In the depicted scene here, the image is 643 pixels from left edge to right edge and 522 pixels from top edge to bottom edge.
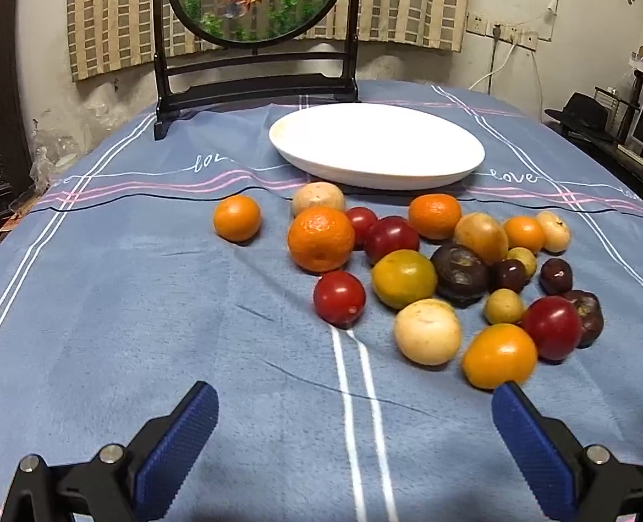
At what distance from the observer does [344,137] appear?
1.414 feet

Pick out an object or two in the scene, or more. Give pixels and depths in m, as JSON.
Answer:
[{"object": "blue tablecloth", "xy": [133, 322], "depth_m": 0.200}, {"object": "empty white oval plate", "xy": [376, 144], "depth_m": 0.418}]

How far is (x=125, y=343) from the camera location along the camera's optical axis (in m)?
0.19

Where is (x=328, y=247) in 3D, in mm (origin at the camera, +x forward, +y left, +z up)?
(222, -4, 9)

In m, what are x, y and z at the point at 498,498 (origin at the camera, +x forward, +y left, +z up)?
(0.108, -0.078, -0.107)

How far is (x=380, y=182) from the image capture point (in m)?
0.30

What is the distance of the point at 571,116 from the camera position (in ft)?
3.26

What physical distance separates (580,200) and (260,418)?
1.401ft

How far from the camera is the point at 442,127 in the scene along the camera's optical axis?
16.87 inches

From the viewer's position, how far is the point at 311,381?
16.9cm

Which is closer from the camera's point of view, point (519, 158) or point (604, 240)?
point (604, 240)

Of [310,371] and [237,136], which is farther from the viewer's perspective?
[237,136]

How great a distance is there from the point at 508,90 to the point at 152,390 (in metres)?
1.52

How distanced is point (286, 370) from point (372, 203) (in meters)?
0.19

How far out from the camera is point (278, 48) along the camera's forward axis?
3.402ft

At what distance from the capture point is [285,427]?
15.0 cm

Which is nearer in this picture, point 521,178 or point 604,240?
point 604,240

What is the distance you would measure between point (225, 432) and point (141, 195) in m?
0.28
